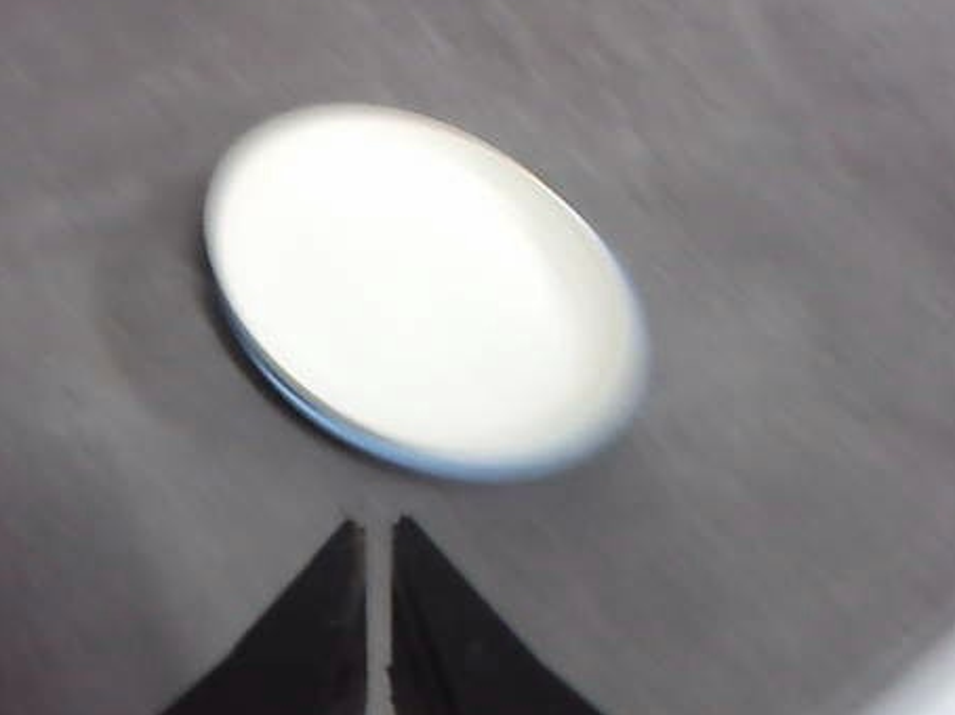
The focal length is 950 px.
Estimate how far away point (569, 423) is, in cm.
43.4
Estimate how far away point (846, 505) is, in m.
0.450
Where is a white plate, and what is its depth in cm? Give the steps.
Location: (419, 287)
Edge pixels: (218, 168), (622, 425)
Size in pixels = sqrt((622 - 218)**2 + (425 - 168)**2) = 479 px
Actual size ~ 23.3 cm
Distance = focal length * actual size / size in pixels = 950 * 23.3 / 479 = 46.2 cm
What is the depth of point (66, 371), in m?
0.406
